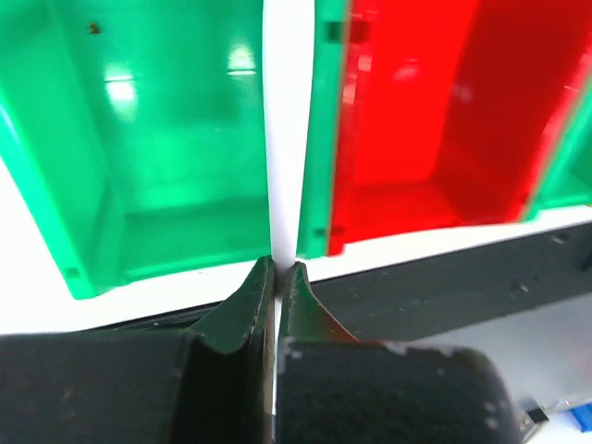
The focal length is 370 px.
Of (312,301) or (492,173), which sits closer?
(312,301)

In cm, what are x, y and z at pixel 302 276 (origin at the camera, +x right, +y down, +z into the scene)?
(0.3, 1.7, 12.3)

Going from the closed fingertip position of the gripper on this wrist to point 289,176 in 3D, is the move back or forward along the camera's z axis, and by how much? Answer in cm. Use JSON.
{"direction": "back", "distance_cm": 3.1}

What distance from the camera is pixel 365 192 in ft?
0.848

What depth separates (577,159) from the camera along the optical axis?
0.284 metres

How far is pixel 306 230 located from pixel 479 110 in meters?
0.133

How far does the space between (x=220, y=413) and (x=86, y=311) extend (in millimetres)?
271

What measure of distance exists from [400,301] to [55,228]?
0.312m

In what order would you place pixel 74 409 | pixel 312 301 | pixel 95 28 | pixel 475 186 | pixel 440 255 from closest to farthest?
pixel 74 409
pixel 312 301
pixel 95 28
pixel 475 186
pixel 440 255

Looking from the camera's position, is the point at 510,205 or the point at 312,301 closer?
the point at 312,301

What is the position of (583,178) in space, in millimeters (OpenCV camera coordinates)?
(226, -37, 281)

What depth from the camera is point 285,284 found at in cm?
11.9

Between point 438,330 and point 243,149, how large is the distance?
332mm

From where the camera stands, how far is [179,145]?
21.3 cm

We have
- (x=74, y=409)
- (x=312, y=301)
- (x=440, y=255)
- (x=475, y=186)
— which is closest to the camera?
(x=74, y=409)

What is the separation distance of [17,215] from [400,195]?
0.246 meters

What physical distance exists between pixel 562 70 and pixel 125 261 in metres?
0.243

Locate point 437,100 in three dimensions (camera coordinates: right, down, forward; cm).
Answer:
(9.3, -8.2, 23.6)

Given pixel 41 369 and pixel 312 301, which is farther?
pixel 312 301

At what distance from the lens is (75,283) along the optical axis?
6.24 inches

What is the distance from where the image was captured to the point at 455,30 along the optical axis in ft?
0.690

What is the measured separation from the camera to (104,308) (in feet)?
0.910

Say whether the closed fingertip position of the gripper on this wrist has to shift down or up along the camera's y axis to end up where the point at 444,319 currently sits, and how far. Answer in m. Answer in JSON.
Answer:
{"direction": "down", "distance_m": 0.090}

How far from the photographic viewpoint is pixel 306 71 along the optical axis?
0.105 metres

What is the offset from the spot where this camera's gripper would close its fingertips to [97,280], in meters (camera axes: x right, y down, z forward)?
(-0.088, 0.009, 0.021)

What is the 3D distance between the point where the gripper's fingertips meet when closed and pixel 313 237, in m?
0.034

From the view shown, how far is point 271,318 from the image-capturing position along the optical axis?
0.087m
